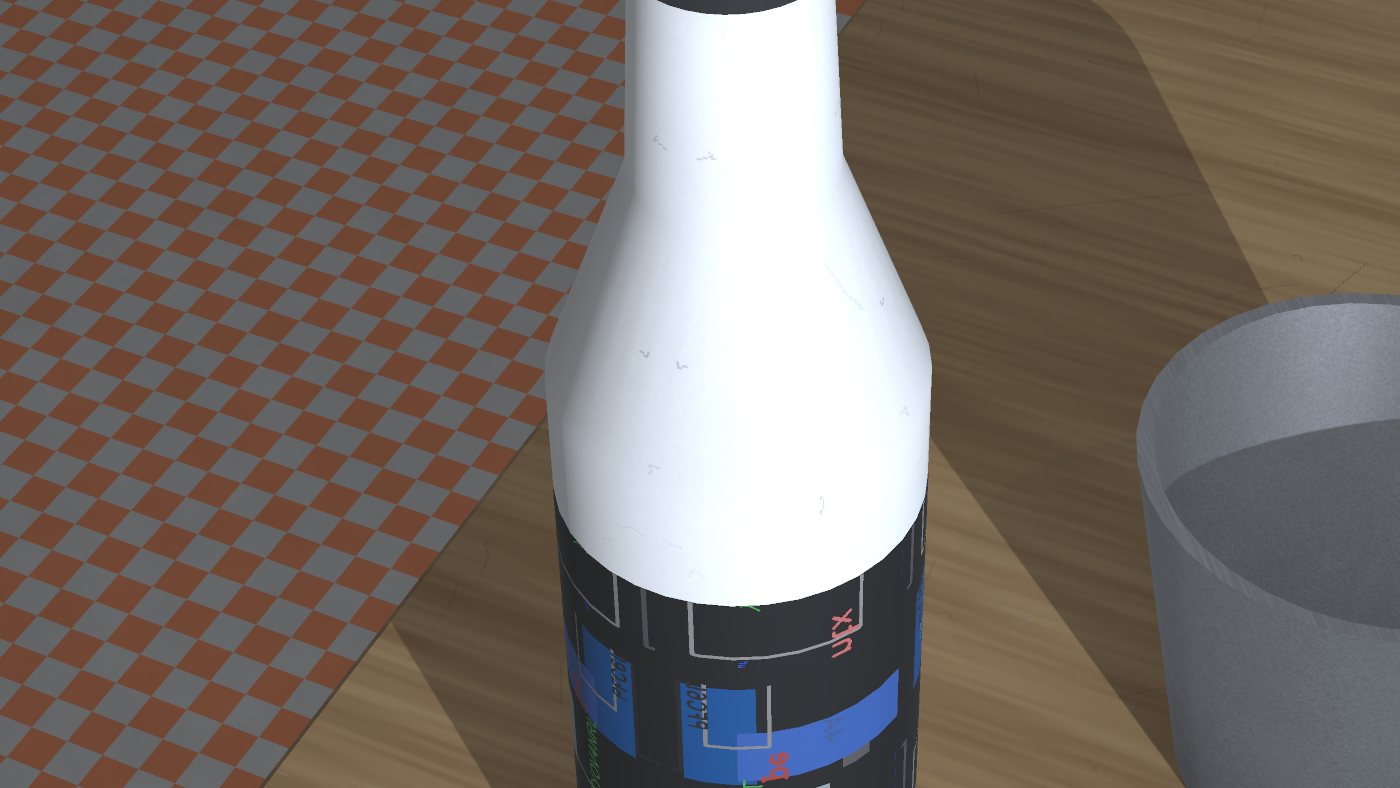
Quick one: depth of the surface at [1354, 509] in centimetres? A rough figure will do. Estimated at 57 cm.
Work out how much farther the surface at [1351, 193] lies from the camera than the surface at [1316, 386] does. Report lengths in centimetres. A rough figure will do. 14 cm more distance.
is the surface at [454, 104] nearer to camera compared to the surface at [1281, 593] no
